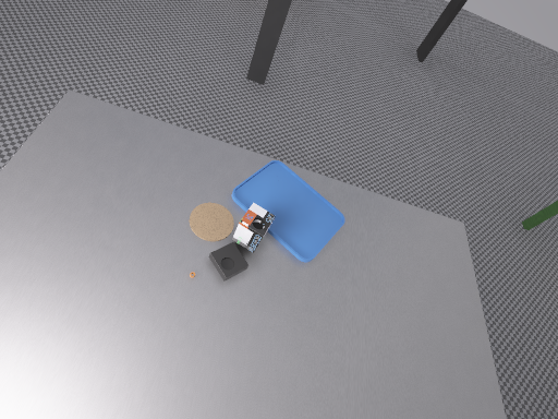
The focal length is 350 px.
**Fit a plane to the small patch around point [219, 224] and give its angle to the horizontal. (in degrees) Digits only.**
0

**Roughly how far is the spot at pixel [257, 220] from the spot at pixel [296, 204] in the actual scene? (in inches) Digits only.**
7

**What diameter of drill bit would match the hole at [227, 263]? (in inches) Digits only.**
1

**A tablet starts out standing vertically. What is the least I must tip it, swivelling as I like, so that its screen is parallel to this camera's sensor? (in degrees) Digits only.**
52

